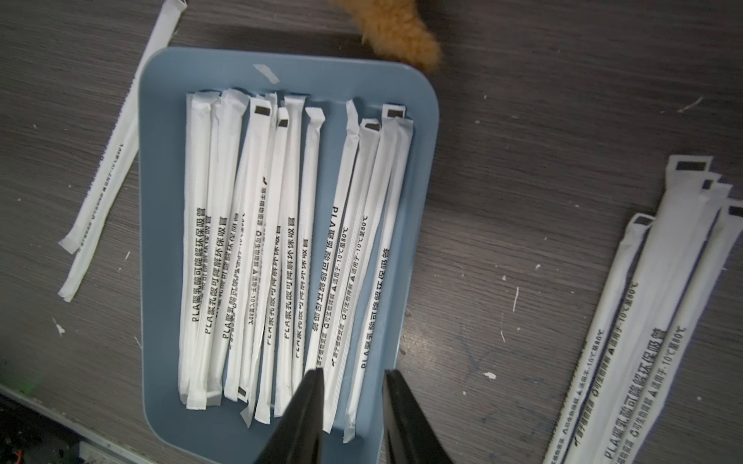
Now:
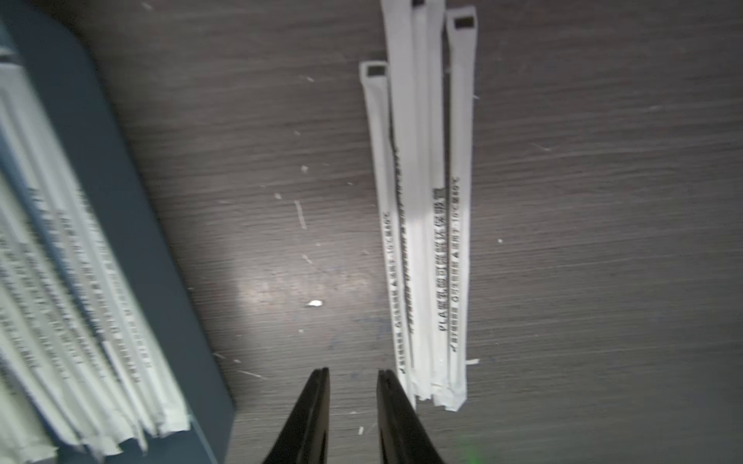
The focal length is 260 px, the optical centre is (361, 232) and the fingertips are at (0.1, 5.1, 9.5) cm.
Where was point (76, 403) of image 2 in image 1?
[260, 367]
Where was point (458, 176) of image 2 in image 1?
[685, 327]
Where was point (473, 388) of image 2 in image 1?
out of view
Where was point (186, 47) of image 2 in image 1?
[490, 154]
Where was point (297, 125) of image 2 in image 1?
[549, 233]
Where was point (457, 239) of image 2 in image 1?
[661, 380]
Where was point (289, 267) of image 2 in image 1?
[482, 336]
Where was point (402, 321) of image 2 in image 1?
[570, 429]
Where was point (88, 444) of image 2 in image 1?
[247, 403]
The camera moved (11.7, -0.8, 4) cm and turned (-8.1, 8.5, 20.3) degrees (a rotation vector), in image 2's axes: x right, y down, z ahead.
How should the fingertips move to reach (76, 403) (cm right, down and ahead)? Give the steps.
Same point in image 1: (260, 367)
Lens distortion: small
With the camera's turn undone = (260, 367) rotated by (8.1, -8.5, -20.3) degrees = (270, 362)
Parallax in x = 270 - 76 = 194 px
Pixels from centre = 270 - 361 = -91 px
Depth = (focal length * move right - pixels from centre * move ahead) / parallax = (260 * 11.7 - (-91) * 4) / 194 = (3042 - (-364)) / 194 = 3406 / 194 = 17.6 cm
Right of the camera ~ -19.3 cm
Down from the camera ~ 10.9 cm
From the fingertips = (right, down, depth) - fingertips = (-19.3, 10.9, 17.6) - (0.1, 5.1, 9.5) = (-19.4, 5.8, 8.1) cm
Between the fingers? no
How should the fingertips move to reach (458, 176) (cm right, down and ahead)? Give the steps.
Same point in image 1: (685, 327)
Lens distortion: small
With the camera's turn undone = (685, 327) rotated by (8.1, -8.5, -20.3) degrees = (604, 185)
Parallax in x = 604 - 458 = 146 px
Pixels from centre = 604 - 361 = 243 px
Depth = (focal length * move right - pixels from centre * move ahead) / parallax = (260 * 11.7 - 243 * 4) / 146 = (3042 - 972) / 146 = 2070 / 146 = 14.2 cm
Right of the camera ~ 5.3 cm
Down from the camera ~ -2.9 cm
From the fingertips = (right, down, depth) - fingertips = (5.3, -2.9, 14.2) - (0.1, 5.1, 9.5) = (5.2, -8.0, 4.7) cm
Between the fingers? no
